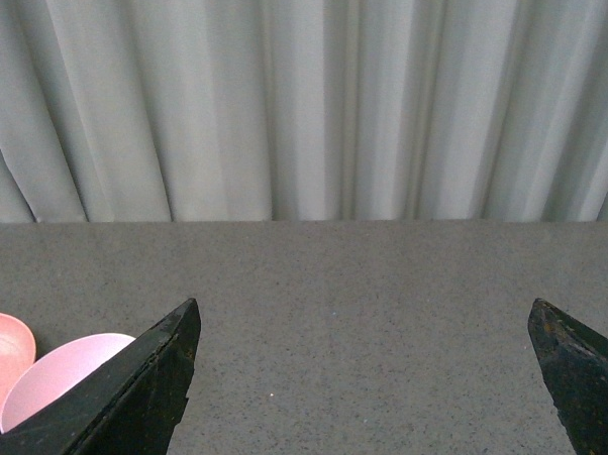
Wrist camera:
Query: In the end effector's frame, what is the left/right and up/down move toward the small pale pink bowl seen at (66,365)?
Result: left by 10.3 inches, down by 9.9 inches
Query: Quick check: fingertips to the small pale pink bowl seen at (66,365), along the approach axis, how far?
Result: 7.5 inches
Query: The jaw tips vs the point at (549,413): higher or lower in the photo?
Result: higher
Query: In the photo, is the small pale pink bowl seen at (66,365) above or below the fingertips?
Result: below
